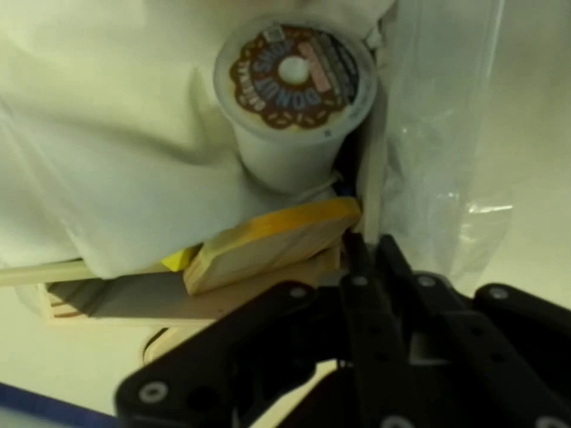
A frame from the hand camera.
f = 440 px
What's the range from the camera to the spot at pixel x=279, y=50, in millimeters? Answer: Approximately 150 millimeters
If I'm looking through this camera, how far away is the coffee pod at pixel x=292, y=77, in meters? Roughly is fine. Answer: Approximately 0.15 meters
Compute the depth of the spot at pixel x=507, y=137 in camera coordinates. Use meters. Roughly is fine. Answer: Approximately 0.28 meters
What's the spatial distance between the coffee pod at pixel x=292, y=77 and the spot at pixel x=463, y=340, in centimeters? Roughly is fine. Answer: Approximately 10 centimeters
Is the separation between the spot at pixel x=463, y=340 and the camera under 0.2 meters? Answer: Yes
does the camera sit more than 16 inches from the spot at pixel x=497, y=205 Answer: No
